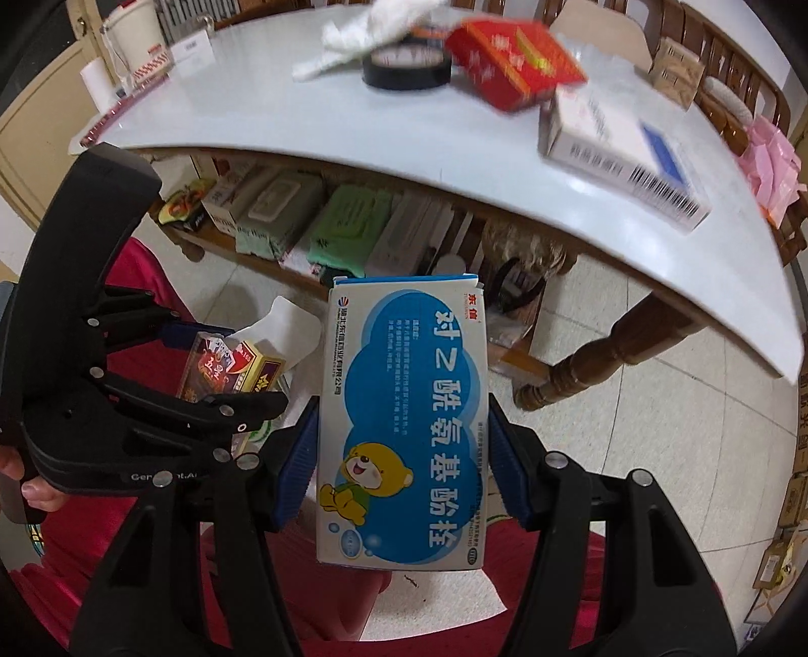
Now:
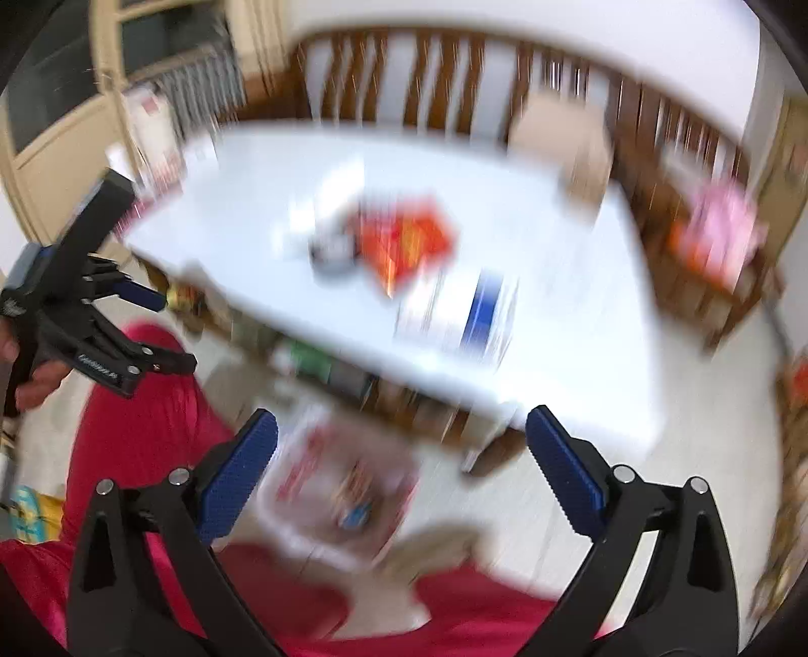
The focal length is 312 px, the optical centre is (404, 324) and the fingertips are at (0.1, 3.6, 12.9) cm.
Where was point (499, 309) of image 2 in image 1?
[683, 169]
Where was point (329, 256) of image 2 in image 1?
[397, 64]
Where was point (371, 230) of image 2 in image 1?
[477, 30]
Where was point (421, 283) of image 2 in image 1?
[568, 104]
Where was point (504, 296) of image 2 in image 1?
[681, 158]
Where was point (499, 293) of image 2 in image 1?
[673, 153]
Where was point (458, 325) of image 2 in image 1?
[646, 164]
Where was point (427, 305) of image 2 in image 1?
[592, 128]
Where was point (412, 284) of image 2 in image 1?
[554, 103]
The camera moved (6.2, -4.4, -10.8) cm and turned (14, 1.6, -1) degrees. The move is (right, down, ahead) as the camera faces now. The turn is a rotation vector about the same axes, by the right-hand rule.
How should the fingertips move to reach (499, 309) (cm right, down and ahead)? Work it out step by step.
Same point in image 1: (683, 169)
Lens distortion: too large to triangulate
Depth ≈ 23.8 cm
Right of the camera ≈ 7.5 cm
Down from the camera ≈ -1.2 cm
Offset = (right, down, depth) − fingertips = (7.5, -1.2, 23.8) − (0.1, 3.6, 12.9) = (7.4, -4.8, 10.9) cm
Between the fingers? no
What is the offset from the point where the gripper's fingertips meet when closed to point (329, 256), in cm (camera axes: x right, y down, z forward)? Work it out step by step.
Same point in image 1: (397, 64)
Lens distortion: too large to triangulate
Depth ≈ 27.7 cm
Right of the camera ≈ -6.9 cm
Down from the camera ≈ -6.2 cm
Offset = (right, down, depth) − fingertips = (-6.9, -6.2, 27.7) − (0.1, 3.6, 12.9) = (-7.0, -9.8, 14.8) cm
Between the fingers? no
